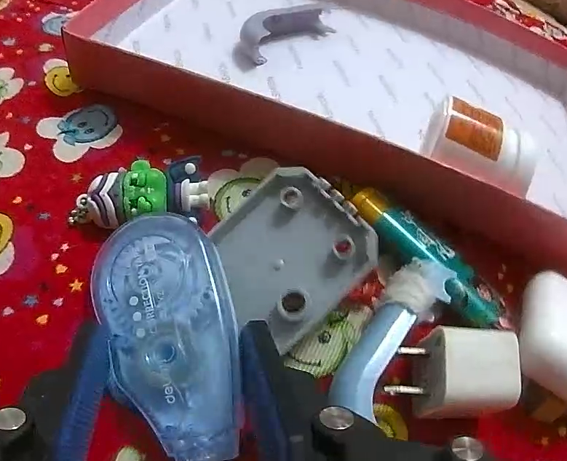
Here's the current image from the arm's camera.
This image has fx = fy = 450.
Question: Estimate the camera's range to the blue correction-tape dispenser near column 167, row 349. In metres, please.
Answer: 0.119 m

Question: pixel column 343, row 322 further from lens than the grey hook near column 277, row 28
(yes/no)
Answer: no

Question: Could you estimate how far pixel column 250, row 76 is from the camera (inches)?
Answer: 8.7 in

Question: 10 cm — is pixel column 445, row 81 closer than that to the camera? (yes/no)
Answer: no

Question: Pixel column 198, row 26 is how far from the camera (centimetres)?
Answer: 24.6 cm

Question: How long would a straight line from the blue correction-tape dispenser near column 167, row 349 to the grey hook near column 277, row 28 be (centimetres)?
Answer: 19.4 cm

